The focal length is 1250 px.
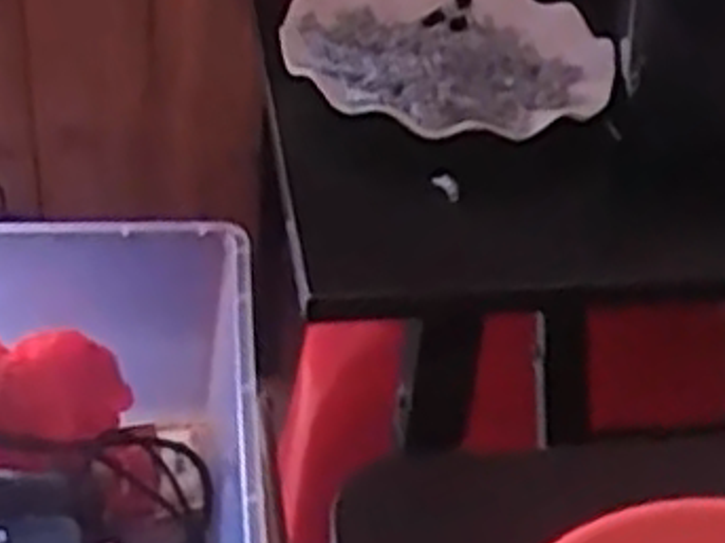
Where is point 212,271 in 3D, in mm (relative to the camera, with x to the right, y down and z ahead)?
(-92, 0, 786)

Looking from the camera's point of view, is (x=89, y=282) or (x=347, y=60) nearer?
(x=347, y=60)

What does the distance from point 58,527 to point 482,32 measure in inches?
14.21

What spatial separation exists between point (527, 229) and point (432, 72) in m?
0.100

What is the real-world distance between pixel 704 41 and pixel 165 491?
41.9 cm

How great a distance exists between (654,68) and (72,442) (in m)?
0.395

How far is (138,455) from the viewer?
800 millimetres

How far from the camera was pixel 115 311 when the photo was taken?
79.8 cm

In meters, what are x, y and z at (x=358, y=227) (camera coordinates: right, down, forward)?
(-0.002, -0.022, 0.627)

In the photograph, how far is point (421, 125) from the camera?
2.058 ft

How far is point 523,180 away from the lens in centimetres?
64.6

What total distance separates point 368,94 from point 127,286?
9.26 inches

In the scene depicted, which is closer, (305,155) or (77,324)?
(305,155)

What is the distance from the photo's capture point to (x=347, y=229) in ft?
2.058

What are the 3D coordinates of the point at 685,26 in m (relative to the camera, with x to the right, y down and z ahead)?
(0.166, -0.126, 0.626)

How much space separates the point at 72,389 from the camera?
0.765 metres

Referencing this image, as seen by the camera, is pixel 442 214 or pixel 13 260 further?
pixel 13 260

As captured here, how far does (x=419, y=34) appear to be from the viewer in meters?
0.701

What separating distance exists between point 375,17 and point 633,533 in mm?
393

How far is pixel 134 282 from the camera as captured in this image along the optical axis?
78.7 cm

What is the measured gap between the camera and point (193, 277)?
30.89 inches
